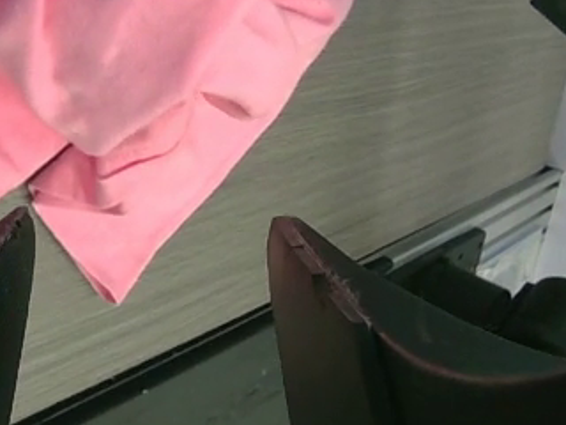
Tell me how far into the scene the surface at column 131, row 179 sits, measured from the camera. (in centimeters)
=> 25.7
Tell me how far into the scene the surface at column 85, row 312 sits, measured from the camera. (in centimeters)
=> 32.7
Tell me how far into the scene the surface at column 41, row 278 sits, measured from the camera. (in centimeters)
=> 29.7
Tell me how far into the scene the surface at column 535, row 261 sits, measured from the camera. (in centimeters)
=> 89.1
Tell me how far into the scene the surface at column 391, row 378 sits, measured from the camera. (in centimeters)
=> 7.7
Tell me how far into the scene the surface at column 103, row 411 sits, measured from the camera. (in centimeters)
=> 36.2
